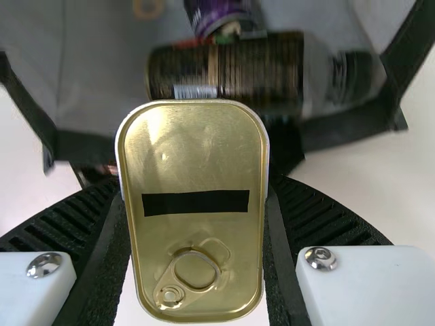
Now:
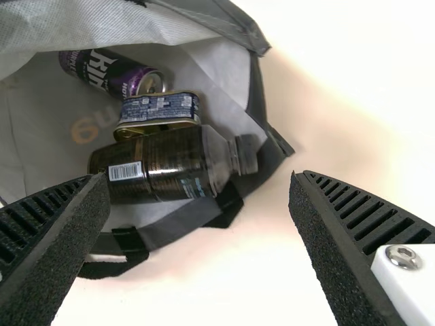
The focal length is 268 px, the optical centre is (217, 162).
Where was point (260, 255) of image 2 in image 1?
hidden
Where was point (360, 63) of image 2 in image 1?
out of view
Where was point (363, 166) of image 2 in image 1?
out of view
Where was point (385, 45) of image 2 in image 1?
out of view
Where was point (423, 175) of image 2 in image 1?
out of view
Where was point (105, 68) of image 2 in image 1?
out of view
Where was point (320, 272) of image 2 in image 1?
on the gripper
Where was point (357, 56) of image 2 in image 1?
out of view
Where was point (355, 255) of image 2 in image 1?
on the gripper
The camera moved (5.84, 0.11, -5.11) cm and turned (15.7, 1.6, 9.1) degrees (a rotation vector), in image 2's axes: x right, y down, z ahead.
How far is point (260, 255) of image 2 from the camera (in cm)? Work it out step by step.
In image 1: hidden, so can't triangulate
Depth by eye ~ 26.2 cm
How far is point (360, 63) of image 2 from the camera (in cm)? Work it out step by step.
In image 1: out of view, so can't triangulate
Depth by eye ~ 35.0 cm
